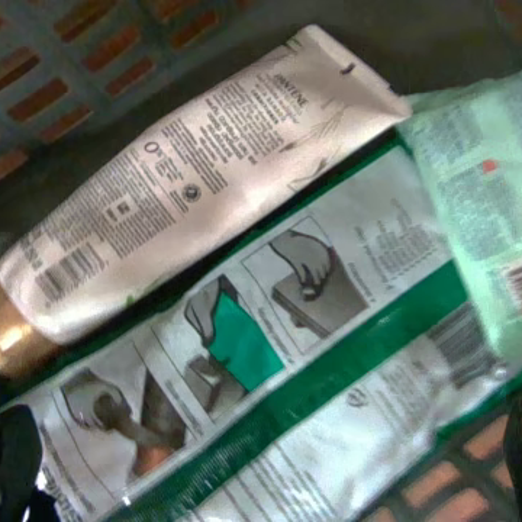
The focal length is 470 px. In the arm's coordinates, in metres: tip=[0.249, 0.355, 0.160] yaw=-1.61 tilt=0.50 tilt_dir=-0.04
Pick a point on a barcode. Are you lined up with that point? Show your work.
Barcode: pixel (81, 263)
Going straight down, the gripper lands at: (273, 344)
Gap right in the image ≈ -0.079 m
Gap up in the image ≈ 0.036 m
Image right, in the arm's axes = (cos(yaw), sin(yaw)) = (cos(-1.61), sin(-1.61)) = (-0.039, -0.999)
Image up, in the arm's axes = (-sin(yaw), cos(yaw)) = (0.999, -0.039)
Move = gap right × image right + gap up × image up = -0.079 × (-0.039, -0.999) + 0.036 × (0.999, -0.039) = (0.039, 0.078) m
Target = tip + move = (0.249, 0.355) + (0.039, 0.078) = (0.288, 0.433) m
Length of the move = √(0.039² + 0.078²) = 0.087 m
Lined up (within 0.02 m)? 0.087 ≥ 0.02, so no
